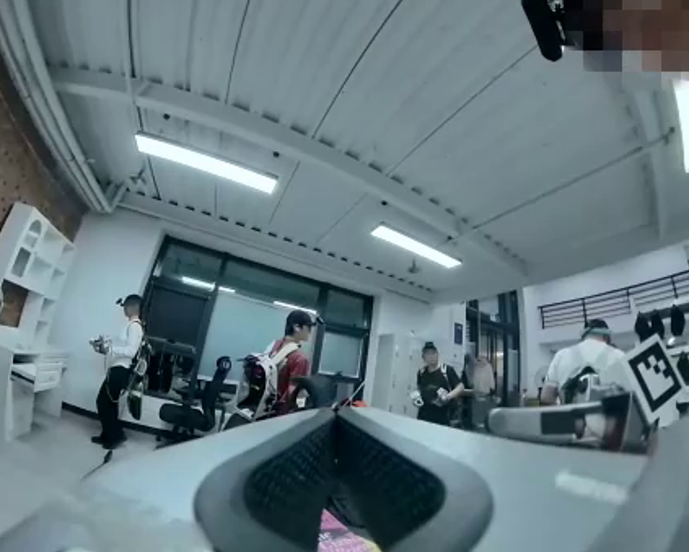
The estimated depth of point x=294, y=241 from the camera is 3.52 metres.
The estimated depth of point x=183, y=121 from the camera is 1.62 metres.
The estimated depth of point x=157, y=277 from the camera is 2.82 metres.
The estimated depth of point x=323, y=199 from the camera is 2.54 metres.
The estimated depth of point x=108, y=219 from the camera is 2.39 metres.
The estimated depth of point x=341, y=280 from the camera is 3.97 metres.
